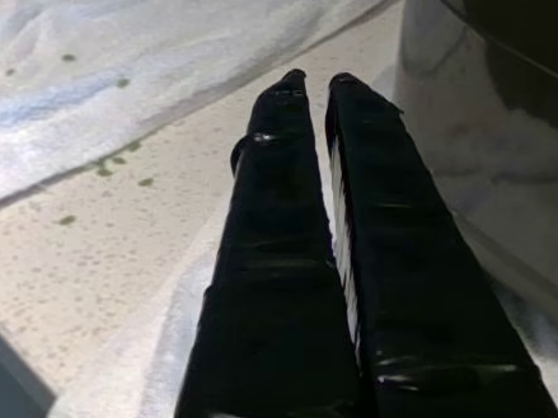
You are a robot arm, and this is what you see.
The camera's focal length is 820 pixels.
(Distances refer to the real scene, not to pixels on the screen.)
Length of the straight line joining pixel <73, 358> and pixel <535, 278>?
Roughly 199 mm in a straight line.
Any idea how far pixel <524, 181> is from the towel at <57, 10>?
Roughly 361 mm.
If you measured from the camera, how much farther would the towel at <57, 10> be than pixel <535, 278>?
I'd say 220 mm.
Less than 1000 mm from the camera: is that where pixel <201, 139> is?
Yes.
Pixel <524, 181> or pixel <73, 358>: which one is farther away from the camera?
I think pixel <73, 358>.
What depth would a depth sensor at the camera report for pixel <528, 257>?
That's 316 mm.
hey which is further back, pixel <420, 108> or pixel <544, 165>
Pixel <420, 108>, it's more distant.
What is the Euclidean distance between pixel <544, 165> and pixel <420, 108>?
64 mm or so.
